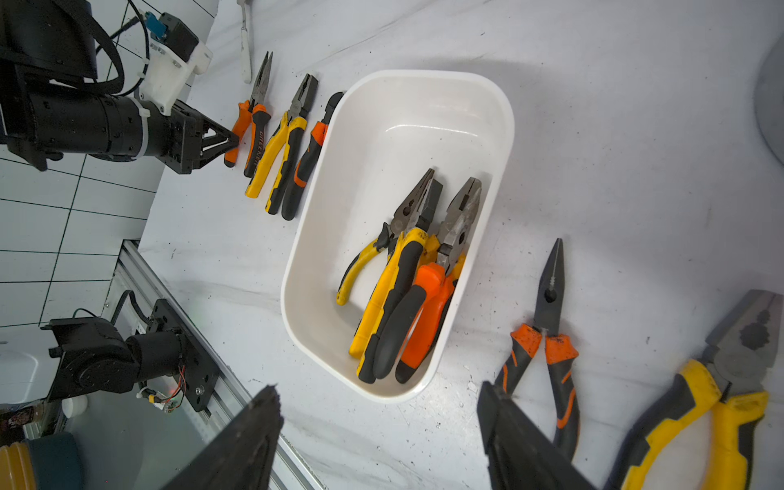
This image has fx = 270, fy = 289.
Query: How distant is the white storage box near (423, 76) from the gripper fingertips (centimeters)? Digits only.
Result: 22.2
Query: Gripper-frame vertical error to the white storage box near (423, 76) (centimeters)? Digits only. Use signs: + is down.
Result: -10.3
